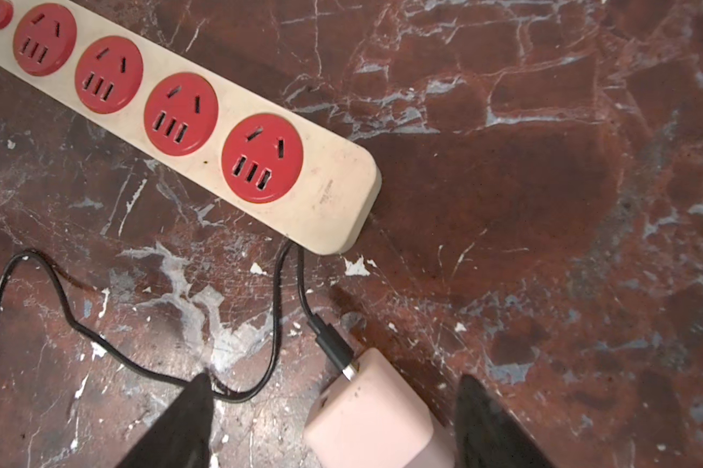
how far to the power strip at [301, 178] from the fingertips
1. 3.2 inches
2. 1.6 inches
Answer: 1. 3.2 inches
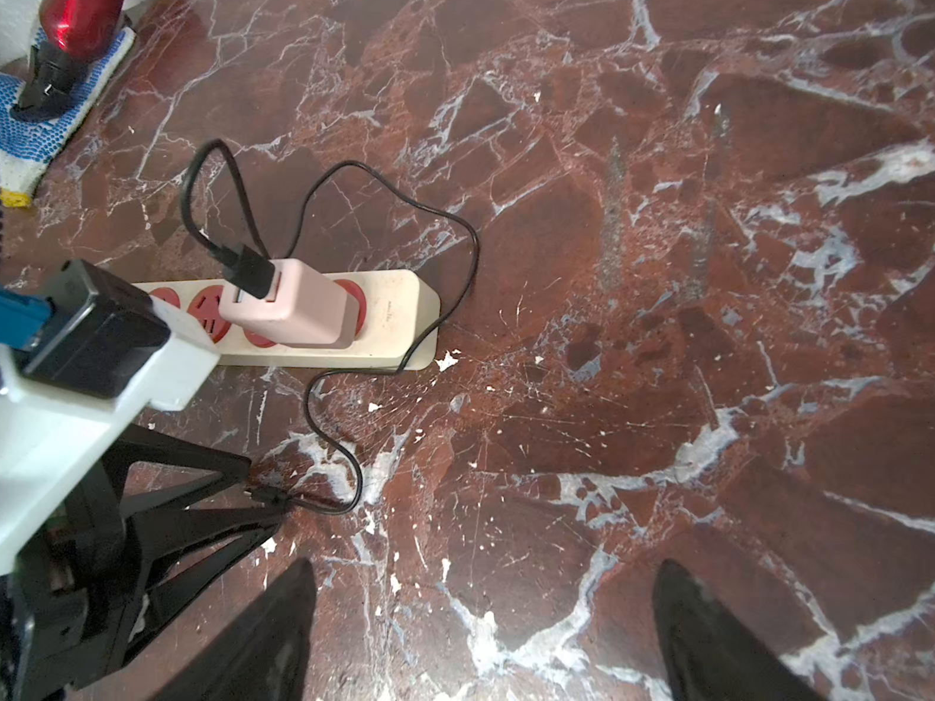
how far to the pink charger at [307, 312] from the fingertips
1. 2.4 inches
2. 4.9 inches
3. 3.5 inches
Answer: 2. 4.9 inches
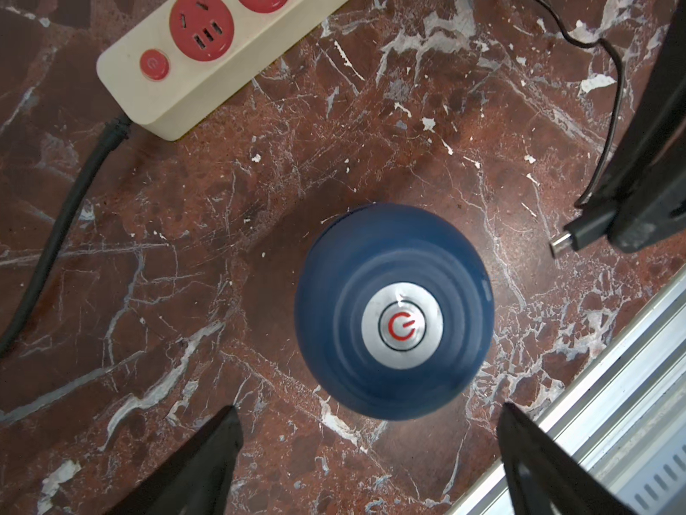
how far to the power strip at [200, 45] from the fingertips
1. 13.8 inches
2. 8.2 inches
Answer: 2. 8.2 inches
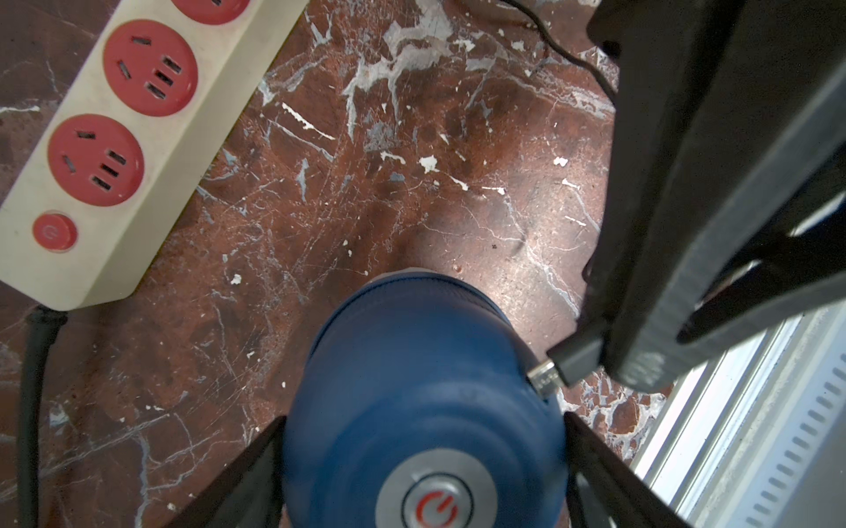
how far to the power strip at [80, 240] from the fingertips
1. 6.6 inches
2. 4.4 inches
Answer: 1. 6.6 inches
